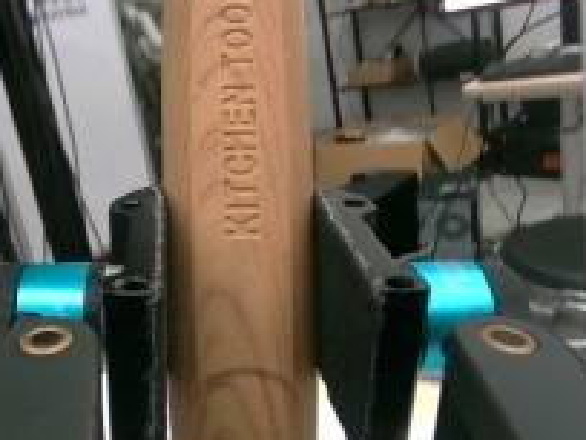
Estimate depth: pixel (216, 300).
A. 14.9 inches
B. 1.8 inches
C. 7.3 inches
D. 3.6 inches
D. 3.6 inches
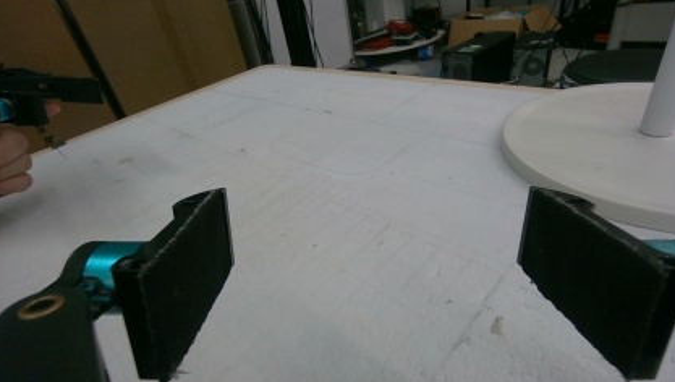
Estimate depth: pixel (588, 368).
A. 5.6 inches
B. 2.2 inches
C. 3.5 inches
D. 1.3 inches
A. 5.6 inches
